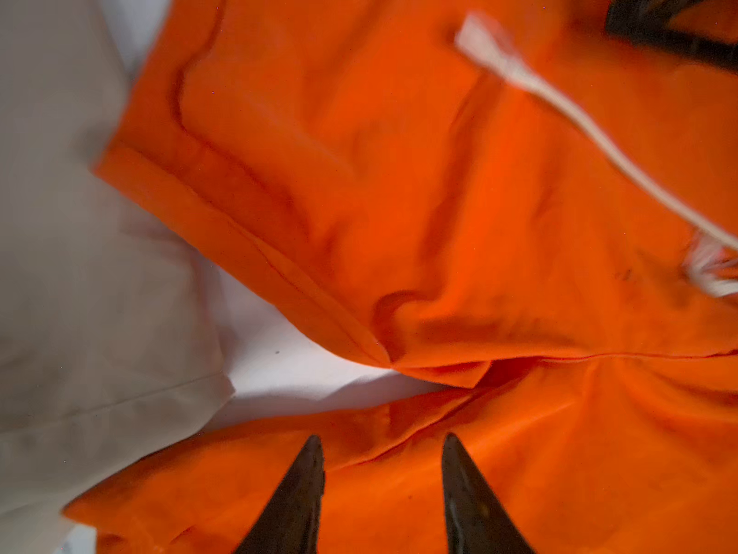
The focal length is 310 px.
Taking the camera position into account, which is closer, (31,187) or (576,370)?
(31,187)

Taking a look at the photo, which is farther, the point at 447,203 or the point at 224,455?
the point at 447,203

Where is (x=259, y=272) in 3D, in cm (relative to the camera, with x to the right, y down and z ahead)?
(-4.9, -0.2, 14.2)

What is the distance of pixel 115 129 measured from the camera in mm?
137

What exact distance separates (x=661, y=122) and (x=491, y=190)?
13.3 cm

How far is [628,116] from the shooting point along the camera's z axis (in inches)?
7.47

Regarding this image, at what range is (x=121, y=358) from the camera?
0.128 m

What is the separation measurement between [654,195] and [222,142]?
0.847ft

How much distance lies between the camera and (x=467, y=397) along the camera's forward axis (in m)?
0.167

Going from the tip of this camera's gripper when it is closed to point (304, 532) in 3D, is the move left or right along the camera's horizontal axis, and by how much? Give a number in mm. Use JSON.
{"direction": "left", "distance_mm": 18}

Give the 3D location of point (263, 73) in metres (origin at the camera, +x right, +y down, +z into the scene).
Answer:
(-0.054, -0.097, 0.159)

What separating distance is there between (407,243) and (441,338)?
1.99 inches

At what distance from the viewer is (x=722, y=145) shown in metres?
0.202

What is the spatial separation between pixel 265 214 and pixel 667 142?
0.256 metres

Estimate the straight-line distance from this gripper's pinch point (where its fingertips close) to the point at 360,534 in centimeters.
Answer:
9.9

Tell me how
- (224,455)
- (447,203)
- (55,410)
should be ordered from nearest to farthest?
(55,410), (224,455), (447,203)

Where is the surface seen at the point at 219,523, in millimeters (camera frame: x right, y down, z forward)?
(-67, 104, 145)

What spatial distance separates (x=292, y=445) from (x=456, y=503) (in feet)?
0.317

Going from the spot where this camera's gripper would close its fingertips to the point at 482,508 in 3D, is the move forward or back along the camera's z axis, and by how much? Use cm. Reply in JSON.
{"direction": "back", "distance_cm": 2.9}

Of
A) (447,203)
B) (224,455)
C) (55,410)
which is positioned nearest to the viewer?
(55,410)

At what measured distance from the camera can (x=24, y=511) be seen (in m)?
0.119

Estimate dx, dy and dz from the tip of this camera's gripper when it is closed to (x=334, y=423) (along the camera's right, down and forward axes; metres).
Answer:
(-0.020, 0.019, 0.063)

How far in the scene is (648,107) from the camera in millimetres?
192

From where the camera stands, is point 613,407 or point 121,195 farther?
point 613,407

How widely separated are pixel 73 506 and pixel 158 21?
0.207 m

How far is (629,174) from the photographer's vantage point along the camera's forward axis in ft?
0.614

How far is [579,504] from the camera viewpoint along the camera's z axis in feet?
0.553
